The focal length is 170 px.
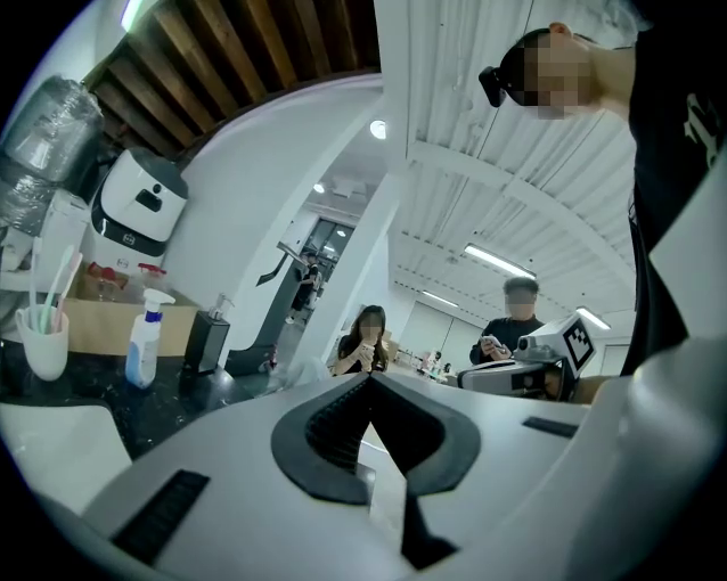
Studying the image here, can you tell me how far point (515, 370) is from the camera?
0.476ft

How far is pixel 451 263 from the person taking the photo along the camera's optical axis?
2.66 metres

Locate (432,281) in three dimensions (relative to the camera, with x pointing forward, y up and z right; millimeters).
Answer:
(4341, 225, 1815)

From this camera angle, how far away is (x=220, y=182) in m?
0.78

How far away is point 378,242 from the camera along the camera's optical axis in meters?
1.59

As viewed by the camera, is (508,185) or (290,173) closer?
(290,173)

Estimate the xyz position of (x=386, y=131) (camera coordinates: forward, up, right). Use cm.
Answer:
(117.6, 139.2, 19.9)

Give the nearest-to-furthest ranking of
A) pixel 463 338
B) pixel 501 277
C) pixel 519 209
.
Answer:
pixel 519 209, pixel 501 277, pixel 463 338

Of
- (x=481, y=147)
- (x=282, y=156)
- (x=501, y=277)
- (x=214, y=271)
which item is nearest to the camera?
(x=214, y=271)

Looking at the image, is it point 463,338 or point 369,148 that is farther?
point 463,338

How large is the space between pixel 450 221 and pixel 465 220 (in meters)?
0.23

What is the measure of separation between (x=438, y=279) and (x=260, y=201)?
4410 millimetres

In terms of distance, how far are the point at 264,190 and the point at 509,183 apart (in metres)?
1.94

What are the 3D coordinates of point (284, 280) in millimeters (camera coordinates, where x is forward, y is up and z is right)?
(1239, 73, -601)

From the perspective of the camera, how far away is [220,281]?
0.65 meters

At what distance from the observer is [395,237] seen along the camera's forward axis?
319.1 cm

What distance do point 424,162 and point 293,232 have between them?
579.0cm

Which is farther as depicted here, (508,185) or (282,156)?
(508,185)

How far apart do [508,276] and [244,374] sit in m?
4.08

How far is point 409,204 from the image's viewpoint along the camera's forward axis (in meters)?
2.37

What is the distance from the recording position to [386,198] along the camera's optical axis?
1619 mm

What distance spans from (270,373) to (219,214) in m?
1.32

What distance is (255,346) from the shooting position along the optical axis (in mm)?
1132
